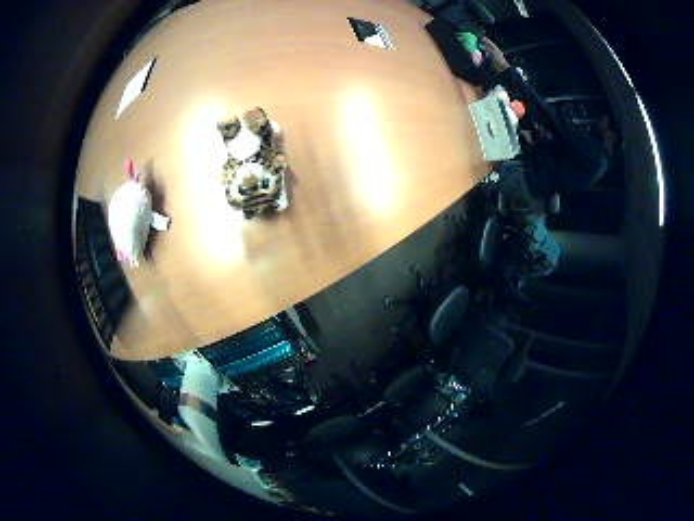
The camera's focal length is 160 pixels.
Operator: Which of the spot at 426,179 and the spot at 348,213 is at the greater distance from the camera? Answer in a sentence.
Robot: The farther one is the spot at 426,179.
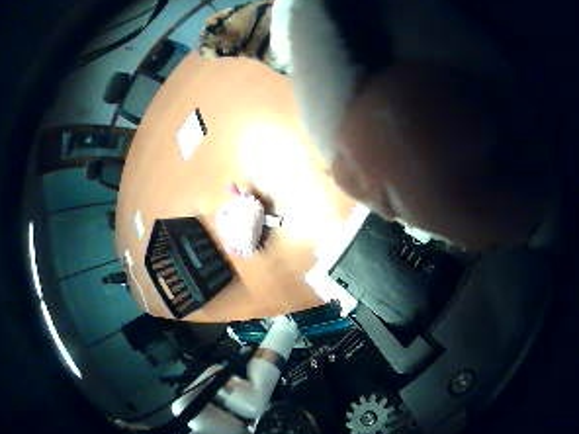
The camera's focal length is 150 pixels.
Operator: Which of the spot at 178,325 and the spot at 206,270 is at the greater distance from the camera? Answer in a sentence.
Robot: The farther one is the spot at 178,325.
